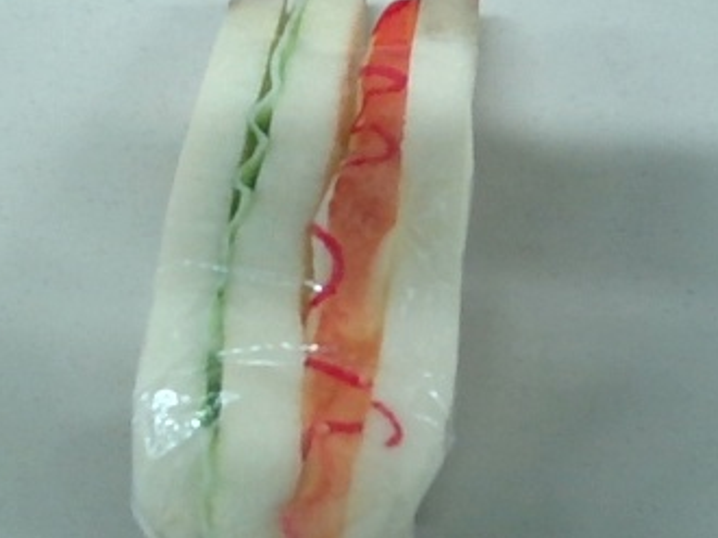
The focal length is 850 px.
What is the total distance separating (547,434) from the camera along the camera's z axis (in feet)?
0.670

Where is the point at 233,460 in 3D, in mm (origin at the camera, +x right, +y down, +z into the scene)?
(-17, 26, 114)

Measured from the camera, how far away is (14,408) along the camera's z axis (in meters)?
0.209

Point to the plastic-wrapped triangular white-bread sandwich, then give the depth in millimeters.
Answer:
(314, 369), 119 millimeters

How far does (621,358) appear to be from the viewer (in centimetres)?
19.8

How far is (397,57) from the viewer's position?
5.56 inches

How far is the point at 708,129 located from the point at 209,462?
129mm

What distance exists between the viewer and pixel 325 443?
0.380 ft

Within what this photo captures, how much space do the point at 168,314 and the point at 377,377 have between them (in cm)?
3.2

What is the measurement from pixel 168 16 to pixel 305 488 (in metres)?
0.112

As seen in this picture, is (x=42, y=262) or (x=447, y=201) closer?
(x=447, y=201)

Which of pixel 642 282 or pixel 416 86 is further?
pixel 642 282

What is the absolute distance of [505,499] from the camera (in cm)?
21.0

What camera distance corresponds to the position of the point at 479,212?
7.46 inches

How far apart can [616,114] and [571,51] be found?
0.67 inches

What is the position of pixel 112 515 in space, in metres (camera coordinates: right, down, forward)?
(-0.063, 0.063, 0.217)

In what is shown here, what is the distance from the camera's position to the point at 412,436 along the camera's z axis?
0.388 feet

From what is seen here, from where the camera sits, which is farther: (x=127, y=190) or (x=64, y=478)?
(x=64, y=478)
